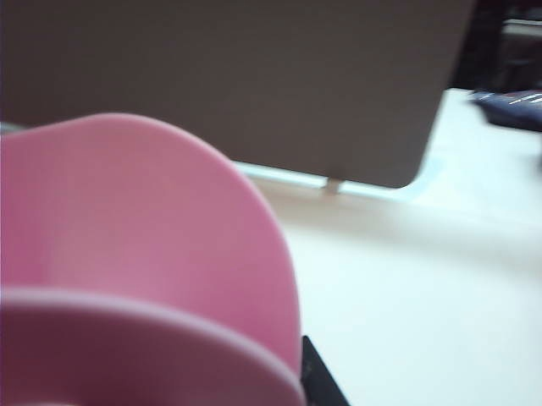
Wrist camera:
How far back from the lens is the spot at pixel (272,74)? (Unit: metres) Just the number.
Answer: 0.449
Okay, the spot at pixel (371,385) versus the spot at pixel (508,227): which one's closer to the camera?
Answer: spot at pixel (371,385)
Camera-wise, the spot at pixel (442,351) or the spot at pixel (500,302), which is closer?
Answer: spot at pixel (442,351)
How far does the camera sit from the spot at pixel (421,239)? (Unit: metres) Just the number.
Answer: 0.445
Is the spot at pixel (453,144) at less than 2 metres from the camera? Write 1 for yes and 0 for no.
Answer: 1
